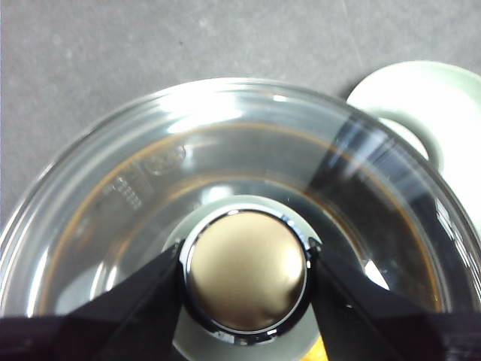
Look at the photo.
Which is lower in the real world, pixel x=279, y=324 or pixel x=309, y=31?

It's pixel x=309, y=31.

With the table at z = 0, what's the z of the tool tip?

The drop is 17.5 cm.

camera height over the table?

The camera is at 30.8 cm.

